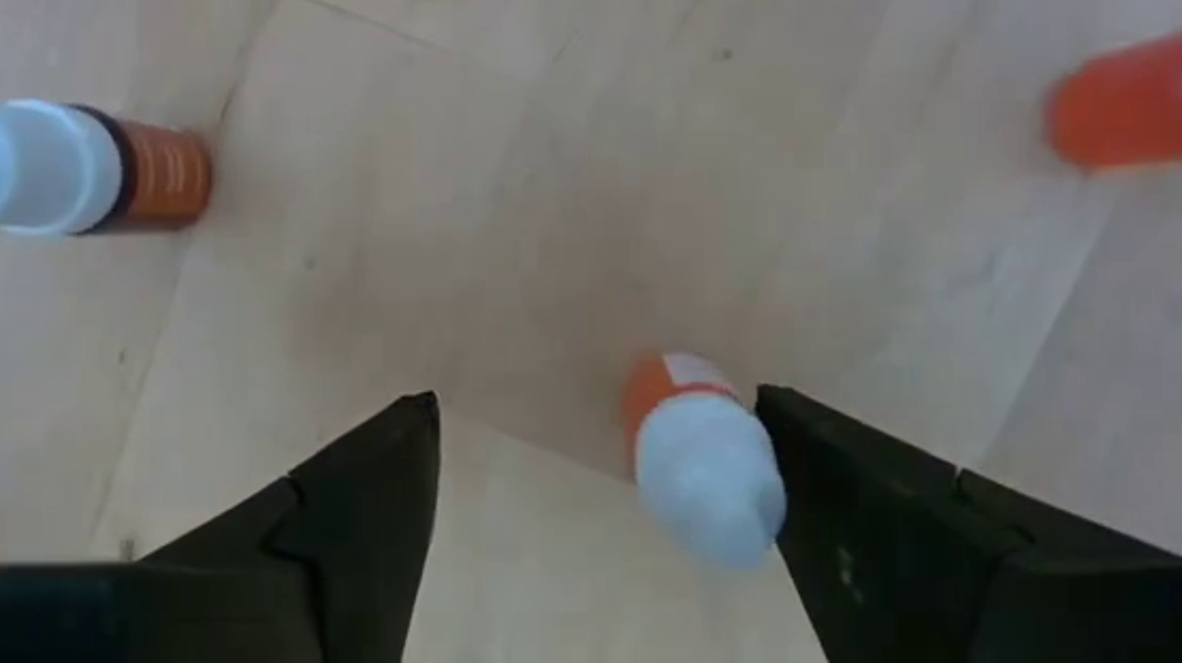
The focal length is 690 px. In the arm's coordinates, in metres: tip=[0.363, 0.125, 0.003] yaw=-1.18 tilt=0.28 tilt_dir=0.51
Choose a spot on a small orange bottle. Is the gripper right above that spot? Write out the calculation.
Small orange bottle: at (705, 455)
Where the gripper would land: (587, 394)
Offset right in the picture ≈ 0.011 m
Offset up in the picture ≈ 0.003 m
Picture right, in the arm's axes = (cos(yaw), sin(yaw)) = (cos(-1.18), sin(-1.18)) = (0.381, -0.925)
Picture up, in the arm's axes = (-sin(yaw), cos(yaw)) = (0.925, 0.381)
Move = offset right * picture right + offset up * picture up = 0.011 * (0.381, -0.925) + 0.003 * (0.925, 0.381) = (0.007, -0.009) m
Target = tip + move = (0.363, 0.125) + (0.007, -0.009) = (0.370, 0.116) m
Distance to move = sqrt(0.007^2 + (-0.009)^2) = 0.011 m
Lined up (within 0.02 m)? 0.011 < 0.02, so yes
